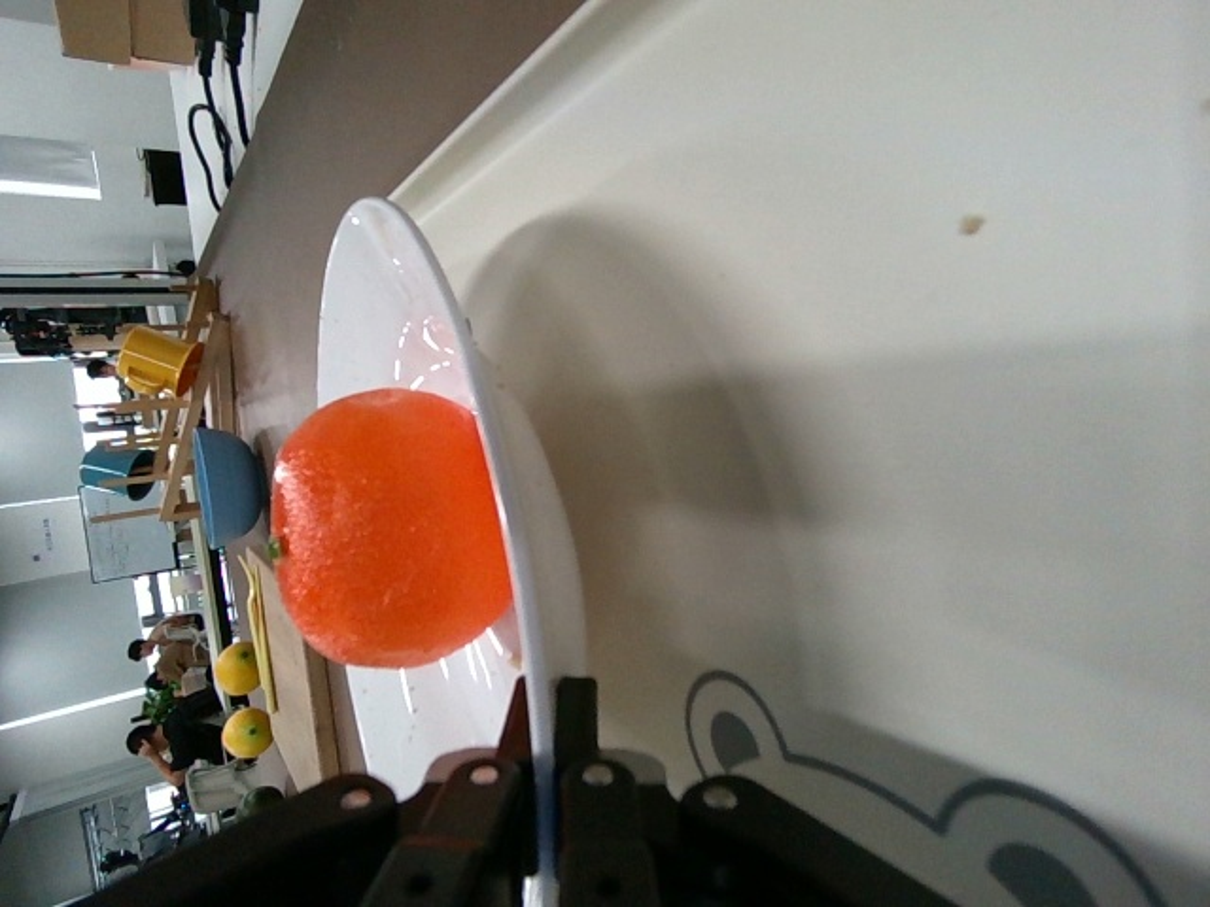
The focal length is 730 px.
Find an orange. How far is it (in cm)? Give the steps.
Position in the image: (388, 539)
Edges: (355, 396), (413, 666)
Size in pixels = √((413 - 355)² + (666 - 396)²) = 276 px
True size ≈ 6.7 cm
Depth = focal length × true size / size in pixels = 730 × 6.7 / 276 = 17.7 cm
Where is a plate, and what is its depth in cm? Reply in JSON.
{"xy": [392, 322], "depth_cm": 23.0}
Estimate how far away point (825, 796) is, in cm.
14.2
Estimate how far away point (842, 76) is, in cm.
12.0
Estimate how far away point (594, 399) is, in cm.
19.4
